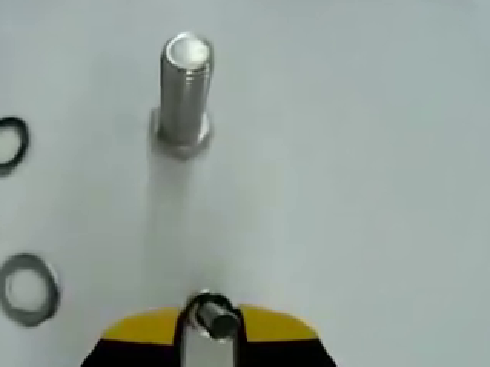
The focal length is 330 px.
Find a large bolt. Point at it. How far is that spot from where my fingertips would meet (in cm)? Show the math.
Where the fingertips would meet: pixel (208, 314), depth: about 12.5 cm
Large bolt: pixel (186, 108), depth: about 13.1 cm
Forward = object depth - fingertip depth = 13.1 - 12.5 = 0.6 cm
Right of the fingertips: about -0.9 cm
Down from the fingertips: about -8.5 cm
Straight-line distance = sqrt(forward^2 + right^2 + down^2) = sqrt(0.6^2 + (-0.9)^2 + (-8.5)^2) = 8.6 cm
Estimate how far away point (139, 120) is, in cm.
17.2
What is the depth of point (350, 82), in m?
0.195
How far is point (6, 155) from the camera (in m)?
0.159
